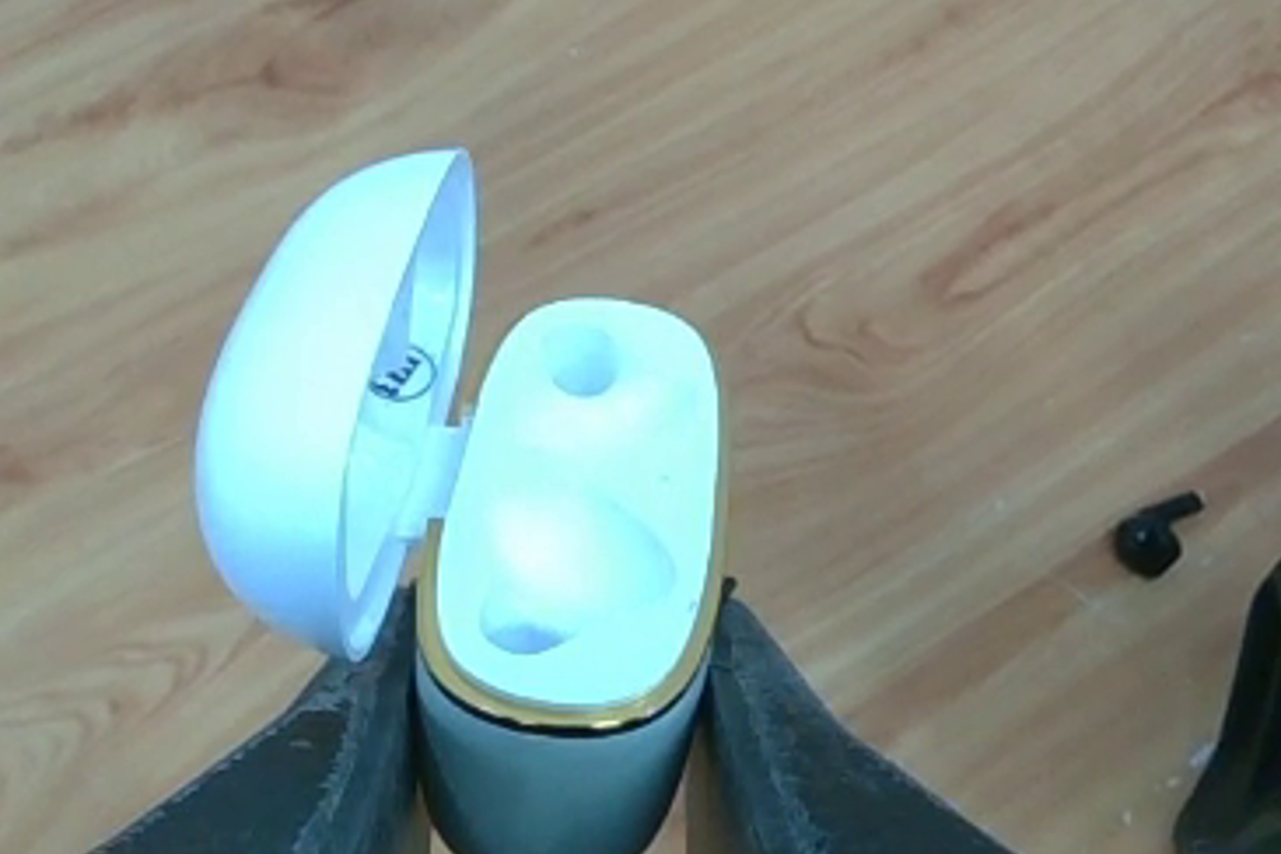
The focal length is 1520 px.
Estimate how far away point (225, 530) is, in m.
0.103
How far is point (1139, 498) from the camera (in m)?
0.421
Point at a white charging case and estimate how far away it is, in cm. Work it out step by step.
Location: (558, 495)
Endpoints: (280, 244), (690, 726)
Span in the image = √((690 − 280)² + (726 − 244)²) = 633 px
Actual span ≈ 4.7 cm
Distance = focal length × actual span ÷ span in the image = 1520 × 4.7 ÷ 633 = 11.3 cm
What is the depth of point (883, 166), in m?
0.477
